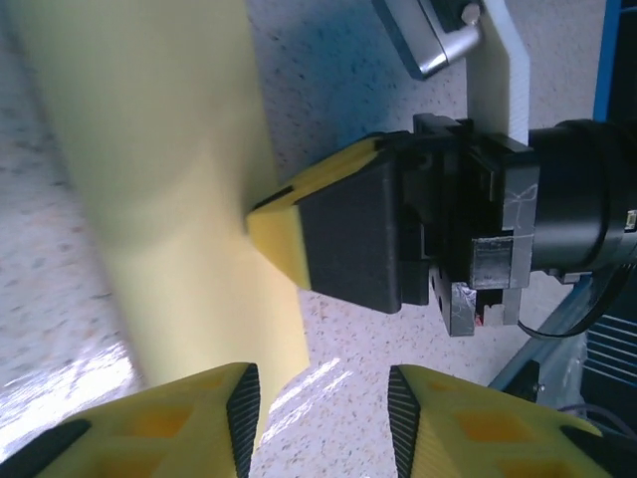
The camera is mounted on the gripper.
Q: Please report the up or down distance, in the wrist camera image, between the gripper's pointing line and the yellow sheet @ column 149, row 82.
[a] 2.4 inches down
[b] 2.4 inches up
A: [b]
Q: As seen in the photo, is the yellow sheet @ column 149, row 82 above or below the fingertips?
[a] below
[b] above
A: [b]
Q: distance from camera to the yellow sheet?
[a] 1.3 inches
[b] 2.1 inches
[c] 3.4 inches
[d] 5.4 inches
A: [d]
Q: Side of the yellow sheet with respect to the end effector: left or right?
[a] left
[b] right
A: [a]
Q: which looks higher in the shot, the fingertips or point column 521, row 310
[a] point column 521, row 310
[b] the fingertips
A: [a]
